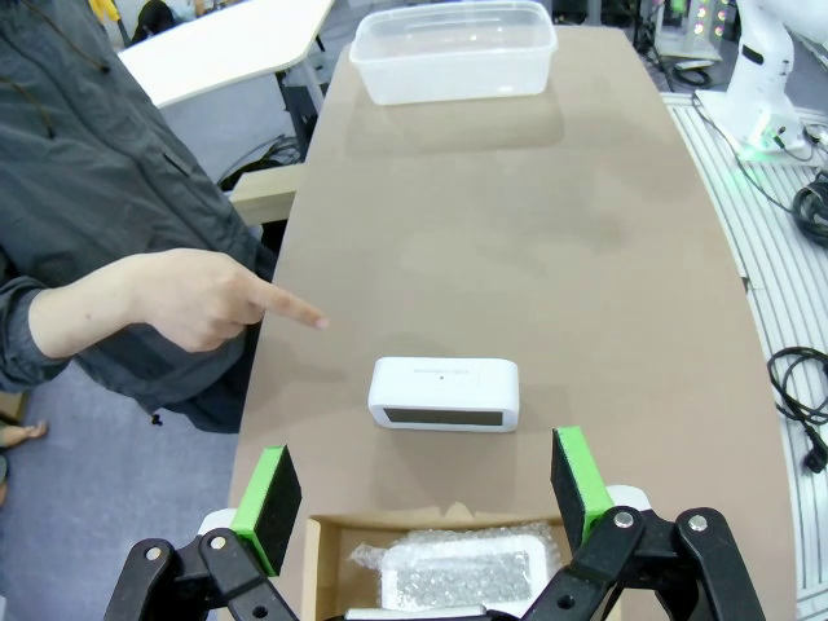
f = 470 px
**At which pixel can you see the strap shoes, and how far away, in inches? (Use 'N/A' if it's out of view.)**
N/A

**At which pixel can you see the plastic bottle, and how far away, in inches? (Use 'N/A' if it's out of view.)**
N/A

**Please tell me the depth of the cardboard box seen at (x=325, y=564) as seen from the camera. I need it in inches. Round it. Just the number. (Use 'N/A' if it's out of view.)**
14

